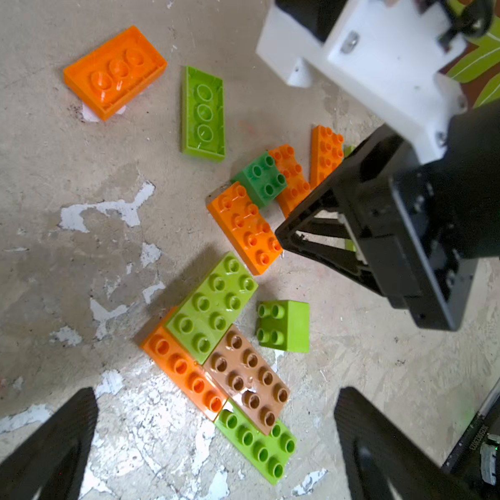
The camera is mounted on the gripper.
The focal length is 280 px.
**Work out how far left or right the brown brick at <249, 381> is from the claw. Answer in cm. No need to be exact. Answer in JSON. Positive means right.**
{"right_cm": 2}

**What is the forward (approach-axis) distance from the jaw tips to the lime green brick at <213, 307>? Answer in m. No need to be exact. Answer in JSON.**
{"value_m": 0.08}

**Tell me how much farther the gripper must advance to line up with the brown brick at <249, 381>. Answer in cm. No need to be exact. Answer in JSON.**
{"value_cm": 6}

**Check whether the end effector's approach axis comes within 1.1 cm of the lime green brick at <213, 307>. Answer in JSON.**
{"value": false}

